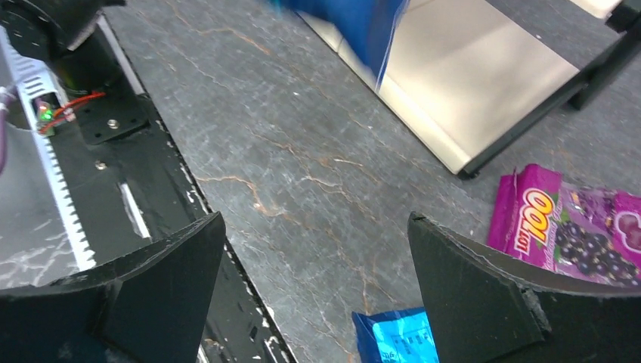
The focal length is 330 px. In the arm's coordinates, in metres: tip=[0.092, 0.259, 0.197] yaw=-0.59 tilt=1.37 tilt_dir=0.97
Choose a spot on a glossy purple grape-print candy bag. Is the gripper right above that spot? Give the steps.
Glossy purple grape-print candy bag: at (566, 226)
Going straight down, the gripper lands at: (307, 290)
Offset right in the image ≈ 0.248 m
Offset up in the image ≈ 0.055 m
Image right, in the arm's axes = (cos(yaw), sin(yaw)) = (cos(-0.59), sin(-0.59)) = (0.831, -0.556)
Image up, in the arm's axes = (-sin(yaw), cos(yaw)) = (0.556, 0.831)
Move = offset right · image right + offset up · image up = 0.248 · (0.831, -0.556) + 0.055 · (0.556, 0.831) = (0.237, -0.092) m
Goal = tip + move = (0.092, 0.259) + (0.237, -0.092) = (0.329, 0.167) m
Length of the move = √(0.237² + (-0.092)²) = 0.254 m
Lined up (within 0.02 m)? 0.254 ≥ 0.02, so no
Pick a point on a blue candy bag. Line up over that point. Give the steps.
Blue candy bag: at (394, 340)
Going straight down, the gripper lands at: (307, 290)
Offset right in the image ≈ 0.068 m
Offset up in the image ≈ -0.045 m
Image right, in the arm's axes = (cos(yaw), sin(yaw)) = (cos(-0.59), sin(-0.59)) = (0.831, -0.556)
Image up, in the arm's axes = (-sin(yaw), cos(yaw)) = (0.556, 0.831)
Move = offset right · image right + offset up · image up = 0.068 · (0.831, -0.556) + (-0.045) · (0.556, 0.831) = (0.031, -0.075) m
Goal = tip + move = (0.092, 0.259) + (0.031, -0.075) = (0.123, 0.184) m
Length of the move = √(0.031² + (-0.075)²) = 0.081 m
Already lined up (within 0.02 m)? 0.081 ≥ 0.02, so no
